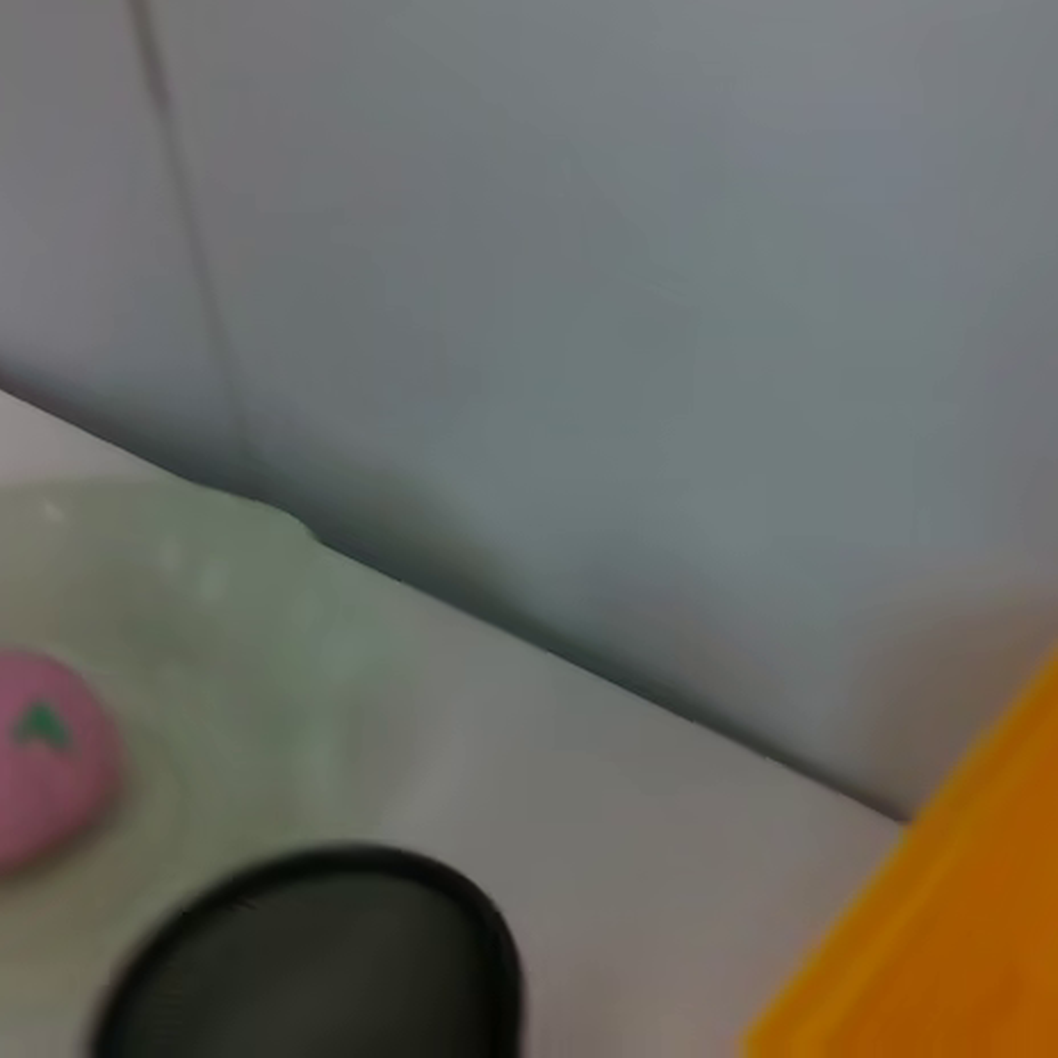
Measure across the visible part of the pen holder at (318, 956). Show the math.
Real size ≈ 7.5 cm
Edge pixels: (140, 950), (516, 950)
Size in the image = 516 - 140 = 376 px
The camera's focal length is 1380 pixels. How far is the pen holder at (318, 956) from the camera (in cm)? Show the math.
Depth = focal length * real size / size in the image = 1380 * 7.5 / 376 = 27.5 cm
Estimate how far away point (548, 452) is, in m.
0.45
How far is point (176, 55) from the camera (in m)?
0.44
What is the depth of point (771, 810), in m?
0.43
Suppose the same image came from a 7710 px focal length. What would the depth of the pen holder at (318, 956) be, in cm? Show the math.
Depth = focal length * real size / size in the image = 7710 * 7.5 / 376 = 153.8 cm
